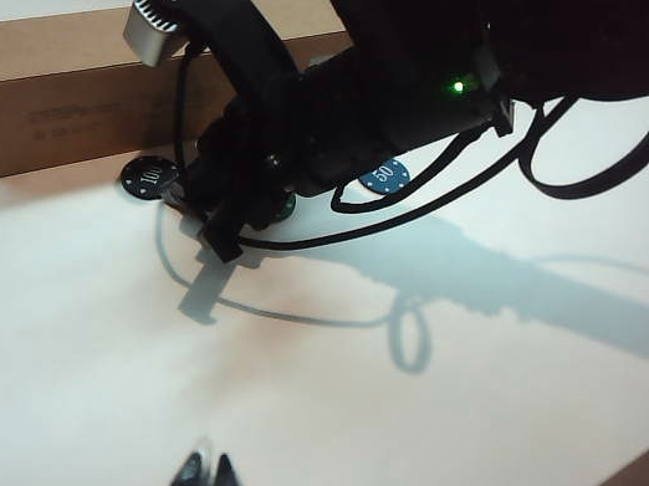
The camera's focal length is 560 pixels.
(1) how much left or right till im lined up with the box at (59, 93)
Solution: left by 11.3 cm
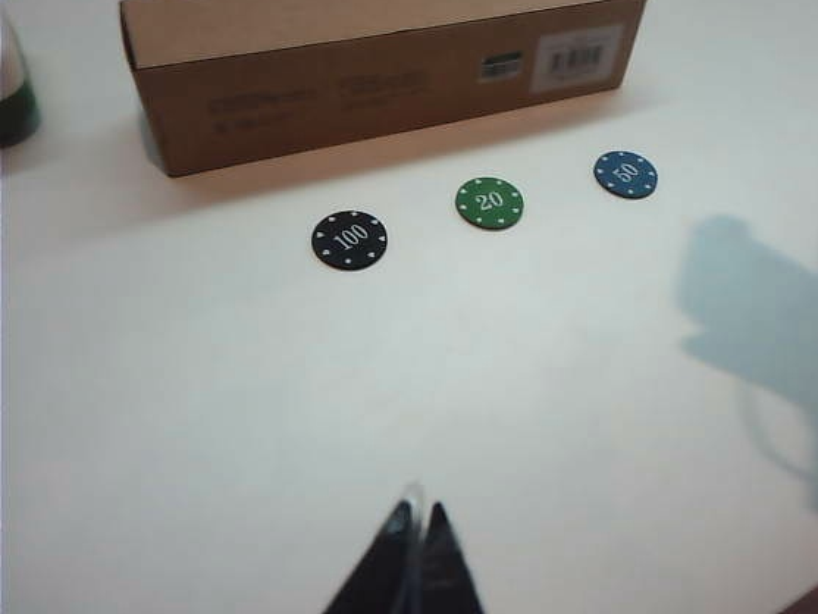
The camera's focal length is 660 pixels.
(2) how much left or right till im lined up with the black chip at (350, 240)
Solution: left by 6.2 cm
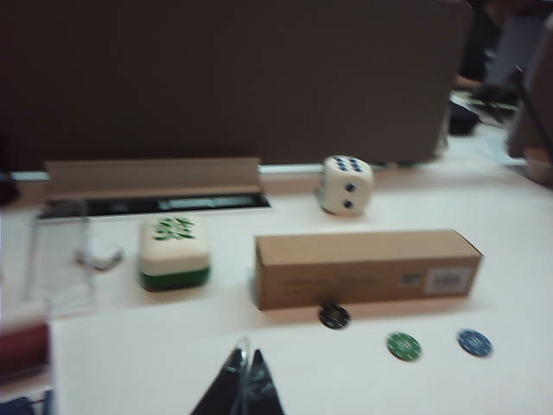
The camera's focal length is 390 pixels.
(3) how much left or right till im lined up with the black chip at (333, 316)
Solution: right by 6.7 cm
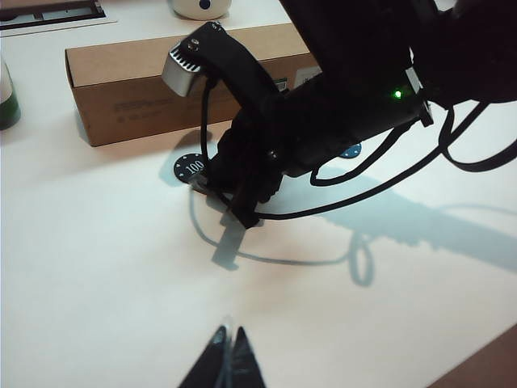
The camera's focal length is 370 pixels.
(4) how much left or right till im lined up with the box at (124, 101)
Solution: left by 12.2 cm
